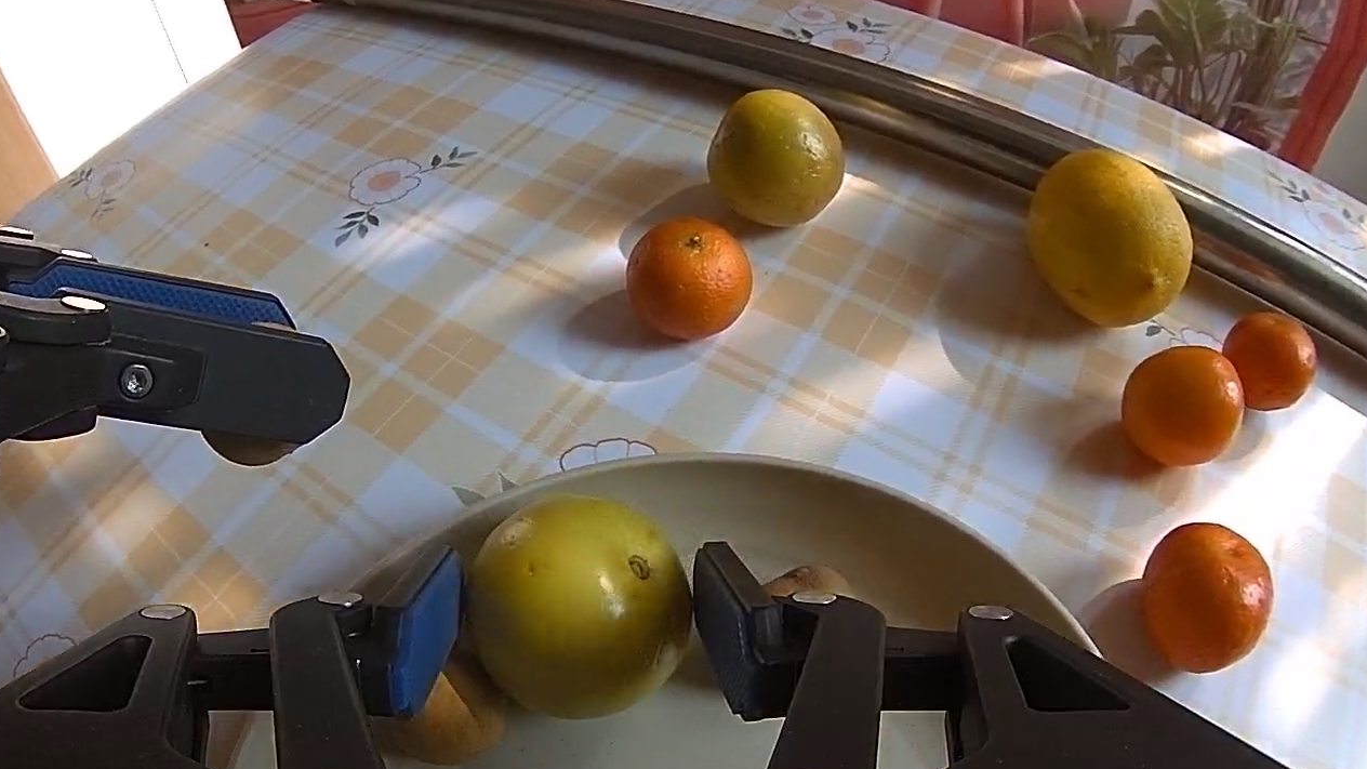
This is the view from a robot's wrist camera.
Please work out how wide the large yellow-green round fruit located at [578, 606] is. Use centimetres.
roughly 4.0cm

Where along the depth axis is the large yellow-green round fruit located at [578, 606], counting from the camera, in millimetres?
roughly 129mm

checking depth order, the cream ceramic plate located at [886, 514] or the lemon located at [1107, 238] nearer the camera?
the cream ceramic plate

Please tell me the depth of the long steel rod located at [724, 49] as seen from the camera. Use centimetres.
roughly 32.2cm

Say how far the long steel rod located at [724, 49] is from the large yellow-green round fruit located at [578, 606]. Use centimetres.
roughly 26.9cm

